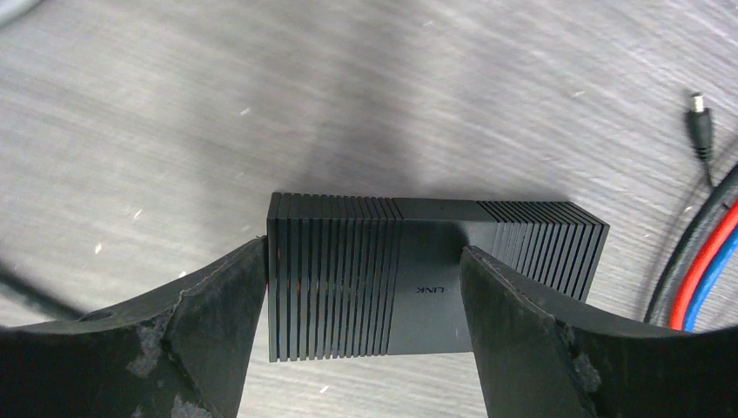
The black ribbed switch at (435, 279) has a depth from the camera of 15.3 cm.
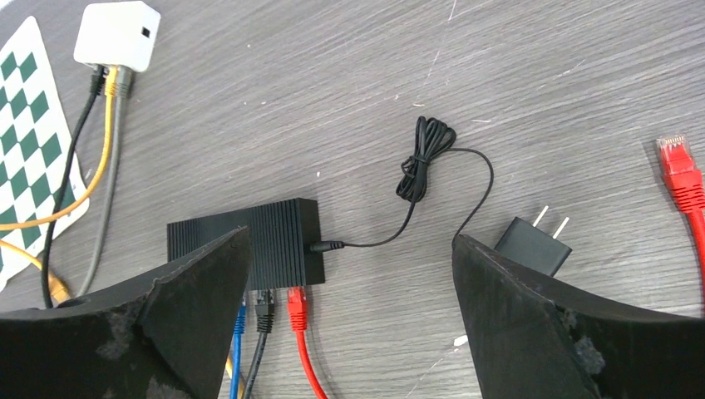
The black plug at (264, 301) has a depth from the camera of 28.2 cm.
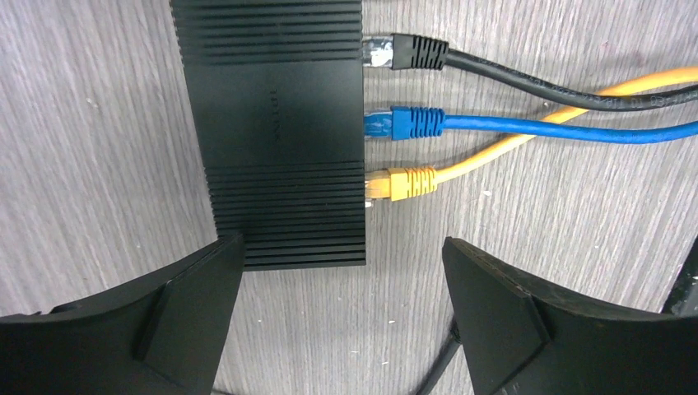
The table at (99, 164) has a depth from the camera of 16.5 cm.
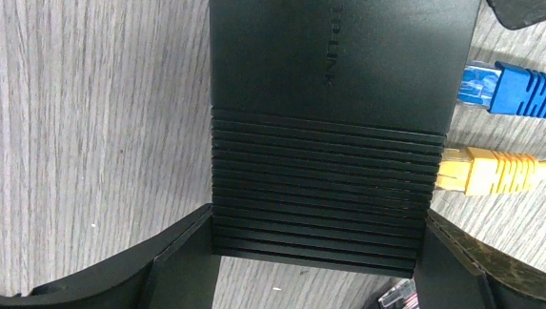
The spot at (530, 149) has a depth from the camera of 13.2 cm.
